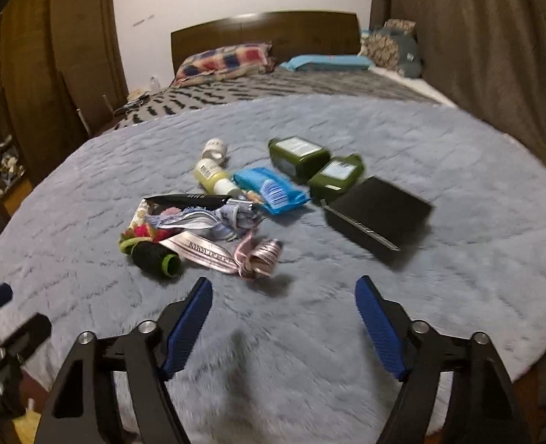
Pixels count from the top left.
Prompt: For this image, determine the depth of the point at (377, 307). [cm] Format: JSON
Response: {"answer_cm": 8.6}

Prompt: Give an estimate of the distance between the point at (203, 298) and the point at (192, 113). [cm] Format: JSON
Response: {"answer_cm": 64.9}

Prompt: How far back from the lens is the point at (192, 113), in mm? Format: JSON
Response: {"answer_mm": 608}

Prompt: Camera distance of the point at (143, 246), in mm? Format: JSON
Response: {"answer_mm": 182}

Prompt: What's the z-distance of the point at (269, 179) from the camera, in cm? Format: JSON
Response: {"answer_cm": 23.1}

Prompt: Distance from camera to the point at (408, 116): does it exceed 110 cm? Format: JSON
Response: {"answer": false}

